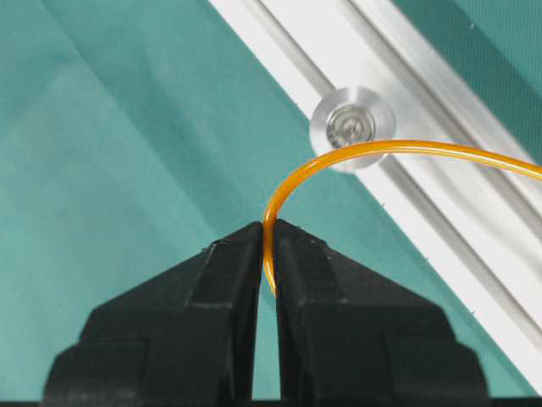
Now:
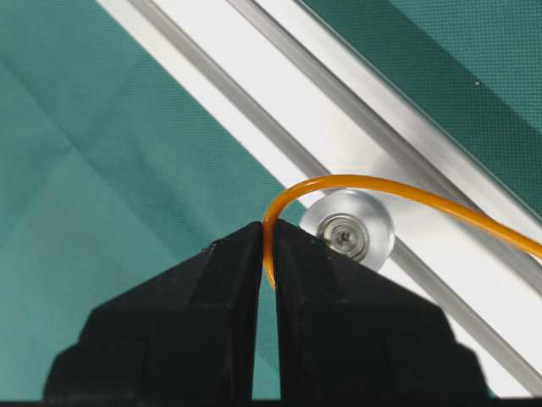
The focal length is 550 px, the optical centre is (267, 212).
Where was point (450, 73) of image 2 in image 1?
[450, 13]
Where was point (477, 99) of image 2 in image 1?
[471, 38]
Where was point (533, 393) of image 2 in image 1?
[496, 299]
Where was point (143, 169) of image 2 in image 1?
[149, 82]
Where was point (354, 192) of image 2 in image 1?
[367, 88]
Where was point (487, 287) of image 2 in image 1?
[467, 199]
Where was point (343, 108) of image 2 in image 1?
[355, 28]
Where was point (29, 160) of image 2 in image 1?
[31, 66]
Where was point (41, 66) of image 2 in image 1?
out of view
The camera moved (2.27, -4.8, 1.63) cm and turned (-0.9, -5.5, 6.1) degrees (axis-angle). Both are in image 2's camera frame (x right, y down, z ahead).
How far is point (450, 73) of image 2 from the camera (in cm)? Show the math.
Same point in image 1: (450, 13)
Lens distortion: small
With the camera's turn undone = (450, 13) rotated by (0.9, 5.5, -6.1) degrees = (488, -26)
Disparity in y = -26 − 73 = -99 px
Pixels from centre = -26 − 212 = -238 px
Depth = (focal length × move down − pixels from centre × move ahead) / disparity = (550 × (-4.8) − (-238) × 1.63) / (-99) = (-2640 − (-387.94)) / (-99) = -2252.06 / (-99) = 22.7 cm
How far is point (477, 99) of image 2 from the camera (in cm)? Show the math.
Same point in image 1: (471, 38)
Lens distortion: small
With the camera's turn undone = (471, 38) rotated by (0.9, 5.5, -6.1) degrees = (513, -3)
Disparity in y = -3 − 99 = -102 px
Pixels from centre = -3 − 212 = -215 px
Depth = (focal length × move down − pixels from centre × move ahead) / disparity = (550 × (-4.8) − (-215) × 1.63) / (-102) = (-2640 − (-350.45)) / (-102) = -2289.55 / (-102) = 22.4 cm
